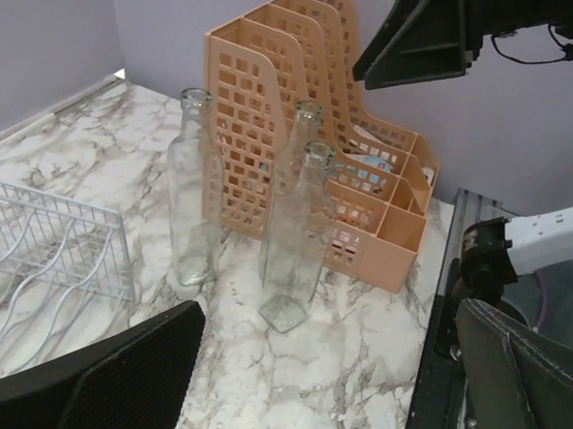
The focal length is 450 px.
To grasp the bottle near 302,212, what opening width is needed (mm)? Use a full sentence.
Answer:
To fit around the bottle near 302,212, the fingers should spread 70 millimetres.
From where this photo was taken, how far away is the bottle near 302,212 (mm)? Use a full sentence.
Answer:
From the viewpoint of this photo, the bottle near 302,212 is 463 millimetres away.
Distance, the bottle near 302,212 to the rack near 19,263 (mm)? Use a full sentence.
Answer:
The bottle near 302,212 and the rack near 19,263 are 374 millimetres apart.
